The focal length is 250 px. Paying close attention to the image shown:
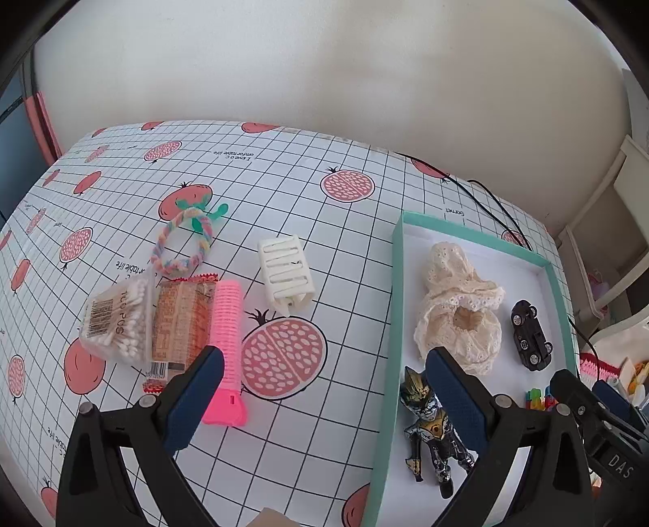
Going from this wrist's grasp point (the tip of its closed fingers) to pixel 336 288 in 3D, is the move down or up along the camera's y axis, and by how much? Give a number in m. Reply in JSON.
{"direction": "up", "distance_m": 0.026}

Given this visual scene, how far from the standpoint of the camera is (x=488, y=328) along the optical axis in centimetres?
16.7

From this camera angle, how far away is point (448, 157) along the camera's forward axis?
1.232ft

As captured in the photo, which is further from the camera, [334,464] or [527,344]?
[527,344]

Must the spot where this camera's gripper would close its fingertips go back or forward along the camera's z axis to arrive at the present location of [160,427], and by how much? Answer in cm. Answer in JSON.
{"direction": "back", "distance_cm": 7.6}

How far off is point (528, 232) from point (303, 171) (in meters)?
0.36

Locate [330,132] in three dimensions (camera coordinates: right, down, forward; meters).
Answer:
(0.014, -0.278, 0.416)

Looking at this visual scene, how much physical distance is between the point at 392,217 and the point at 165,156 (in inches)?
14.29

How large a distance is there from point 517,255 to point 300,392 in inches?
11.29

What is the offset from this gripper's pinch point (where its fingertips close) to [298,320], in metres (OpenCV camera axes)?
(-0.019, -0.002, 0.065)

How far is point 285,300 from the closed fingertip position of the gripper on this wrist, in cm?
4.0

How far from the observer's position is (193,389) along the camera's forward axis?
0.08 metres

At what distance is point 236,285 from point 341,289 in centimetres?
8.8

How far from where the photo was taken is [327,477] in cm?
13.4

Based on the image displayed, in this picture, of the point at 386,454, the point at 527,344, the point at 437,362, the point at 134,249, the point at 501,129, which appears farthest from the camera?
the point at 501,129

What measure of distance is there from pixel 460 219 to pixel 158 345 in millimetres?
351

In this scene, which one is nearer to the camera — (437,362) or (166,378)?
(437,362)

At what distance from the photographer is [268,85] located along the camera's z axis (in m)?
0.36

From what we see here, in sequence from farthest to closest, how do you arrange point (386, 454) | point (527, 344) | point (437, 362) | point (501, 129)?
point (501, 129) → point (527, 344) → point (386, 454) → point (437, 362)

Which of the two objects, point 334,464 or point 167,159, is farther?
point 167,159

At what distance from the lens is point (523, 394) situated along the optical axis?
166 millimetres

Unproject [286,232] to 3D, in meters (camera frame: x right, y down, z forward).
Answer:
(-0.037, -0.046, 0.242)

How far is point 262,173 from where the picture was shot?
0.29m

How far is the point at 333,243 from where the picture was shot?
24.0 centimetres

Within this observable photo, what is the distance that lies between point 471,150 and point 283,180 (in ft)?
1.11

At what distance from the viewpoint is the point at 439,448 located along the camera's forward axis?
0.424 ft

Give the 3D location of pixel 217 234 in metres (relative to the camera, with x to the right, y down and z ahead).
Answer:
(-0.107, -0.045, 0.233)
